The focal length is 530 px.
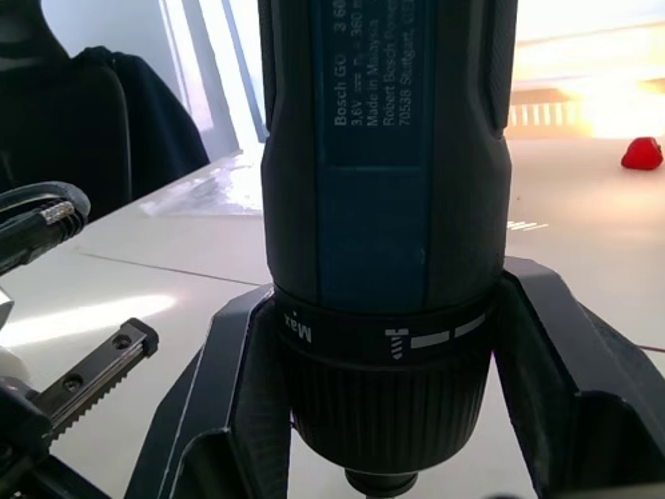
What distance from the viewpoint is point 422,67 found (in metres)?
0.062

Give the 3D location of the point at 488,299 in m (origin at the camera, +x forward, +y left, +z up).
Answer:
(0.077, -0.023, -0.008)

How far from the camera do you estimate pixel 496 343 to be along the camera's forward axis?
0.276ft

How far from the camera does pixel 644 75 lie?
1.204 feet

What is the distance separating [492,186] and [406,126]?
1.5 centimetres

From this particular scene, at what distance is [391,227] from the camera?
68mm

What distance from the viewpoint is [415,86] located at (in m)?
0.063

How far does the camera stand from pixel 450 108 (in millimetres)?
64

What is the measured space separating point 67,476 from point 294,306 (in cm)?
9.6

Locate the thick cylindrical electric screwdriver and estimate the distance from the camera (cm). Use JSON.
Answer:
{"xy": [386, 144], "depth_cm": 6.5}

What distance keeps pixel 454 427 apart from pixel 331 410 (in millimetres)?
21

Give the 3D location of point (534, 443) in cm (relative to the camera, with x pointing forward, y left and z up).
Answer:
(6.9, -2.7, -2.6)

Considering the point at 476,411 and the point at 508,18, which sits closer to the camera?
the point at 508,18

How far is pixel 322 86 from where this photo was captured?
65 mm

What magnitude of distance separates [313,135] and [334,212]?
0.034ft

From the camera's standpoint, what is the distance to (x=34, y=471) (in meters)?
0.128

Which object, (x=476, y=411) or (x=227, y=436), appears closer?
(x=227, y=436)
